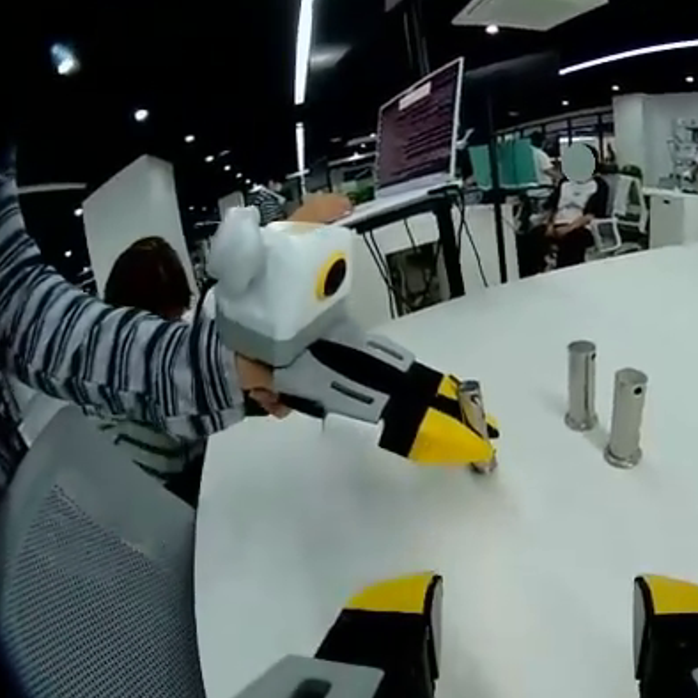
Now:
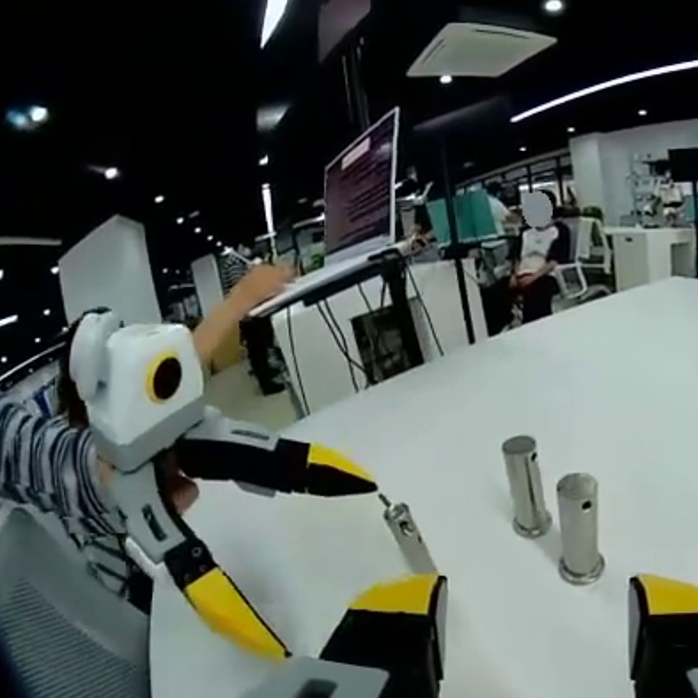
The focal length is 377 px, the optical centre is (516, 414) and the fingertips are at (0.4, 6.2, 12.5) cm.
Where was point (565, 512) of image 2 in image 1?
[618, 398]
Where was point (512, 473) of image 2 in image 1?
[573, 370]
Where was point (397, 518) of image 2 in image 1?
[468, 391]
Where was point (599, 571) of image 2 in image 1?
[637, 459]
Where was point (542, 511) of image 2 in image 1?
[592, 409]
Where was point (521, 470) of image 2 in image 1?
[581, 368]
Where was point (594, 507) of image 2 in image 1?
[642, 396]
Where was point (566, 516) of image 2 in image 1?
[618, 402]
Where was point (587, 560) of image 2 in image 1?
[629, 446]
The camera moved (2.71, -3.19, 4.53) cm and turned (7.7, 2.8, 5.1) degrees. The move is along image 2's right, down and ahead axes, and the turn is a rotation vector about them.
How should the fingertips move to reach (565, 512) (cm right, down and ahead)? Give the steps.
In image 1: (618, 398)
Lens distortion: small
With the camera's turn undone = (618, 398) rotated by (-7.7, -2.8, -5.1) degrees = (599, 440)
Shift in y = 440 - 512 = -72 px
Pixels from centre = 440 - 414 = 26 px
Depth = (focal length * move down - pixels from centre * move ahead) / shift = (377 * (-3.19) - 26 * 4.53) / (-72) = (-1202.63 - 117.78) / (-72) = -1320.41 / (-72) = 18.3 cm
Right of the camera = (x - centre x) * depth / focal length = (565 - 516) * 18.3 / 377 = 2.4 cm
Down from the camera = (y - centre y) * depth / focal length = (512 - 414) * 18.3 / 377 = 4.8 cm
Offset = (right, down, depth) - fingertips = (2.4, 4.8, 18.3) - (0.4, 6.2, 12.5) = (2.0, -1.4, 5.8) cm
Between the fingers? no
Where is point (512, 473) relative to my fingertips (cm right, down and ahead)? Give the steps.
In image 1: (573, 370)
Lens distortion: small
With the camera's turn undone = (573, 370) rotated by (-7.7, -2.8, -5.1) degrees = (552, 417)
Shift in y = 417 - 473 = -56 px
Pixels from centre = 417 - 414 = 3 px
Depth = (focal length * move down - pixels from centre * move ahead) / shift = (377 * (-3.19) - 3 * 4.53) / (-56) = (-1202.63 - 13.59) / (-56) = -1216.22 / (-56) = 21.7 cm
Right of the camera = (x - centre x) * depth / focal length = (512 - 516) * 21.7 / 377 = -0.2 cm
Down from the camera = (y - centre y) * depth / focal length = (473 - 414) * 21.7 / 377 = 3.4 cm
Offset = (right, down, depth) - fingertips = (-0.2, 3.4, 21.7) - (0.4, 6.2, 12.5) = (-0.6, -2.8, 9.2) cm
Between the fingers? no
